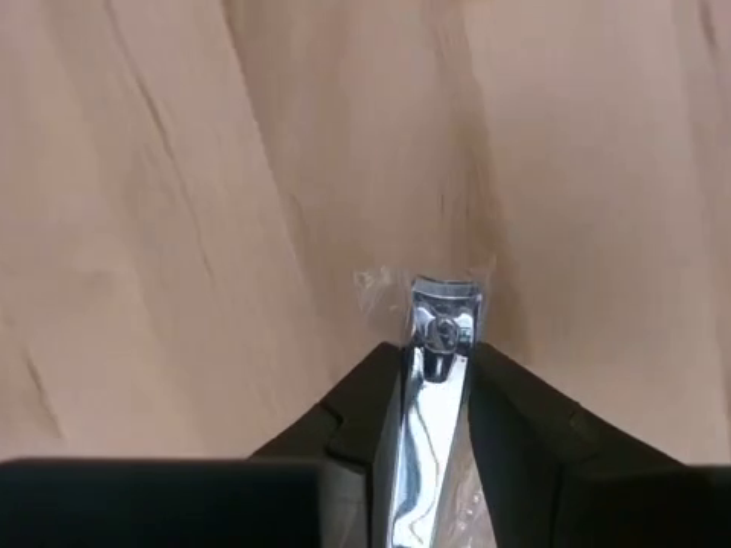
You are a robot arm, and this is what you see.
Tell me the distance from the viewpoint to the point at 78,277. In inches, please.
5.5 inches
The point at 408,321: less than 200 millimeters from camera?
Yep
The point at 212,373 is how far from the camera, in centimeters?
13.7 centimeters
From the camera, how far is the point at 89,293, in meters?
0.141 meters
